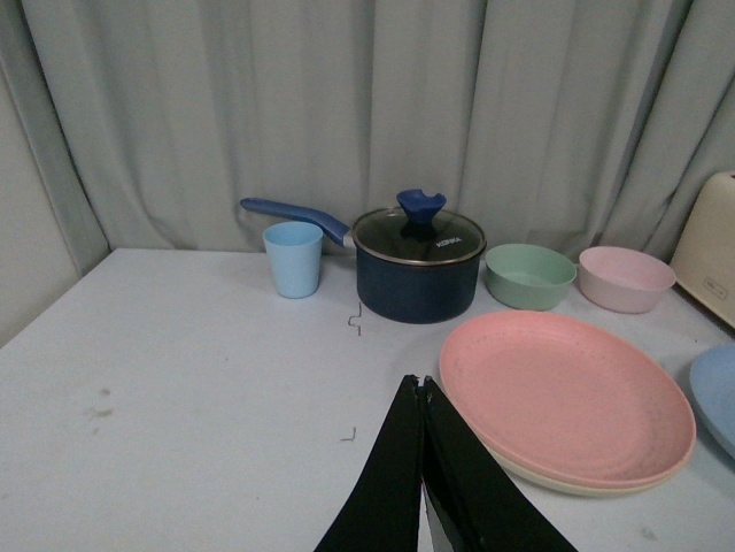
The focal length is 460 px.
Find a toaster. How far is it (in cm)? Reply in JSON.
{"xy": [703, 261], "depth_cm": 59.8}
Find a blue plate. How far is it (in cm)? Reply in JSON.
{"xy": [713, 368], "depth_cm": 47.7}
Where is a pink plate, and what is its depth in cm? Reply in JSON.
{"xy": [570, 405], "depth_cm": 44.0}
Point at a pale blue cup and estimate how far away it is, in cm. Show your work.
Position in the image: (294, 240)
Opposite edges: (292, 221), (292, 298)
Apparent span = 298 - 221 = 77 px
Real span ≈ 10.3 cm
Depth = focal length * real span / apparent span = 460 * 10.3 / 77 = 61.5 cm
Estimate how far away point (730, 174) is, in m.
0.59
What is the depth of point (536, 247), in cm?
65.6
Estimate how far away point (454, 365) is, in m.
0.47
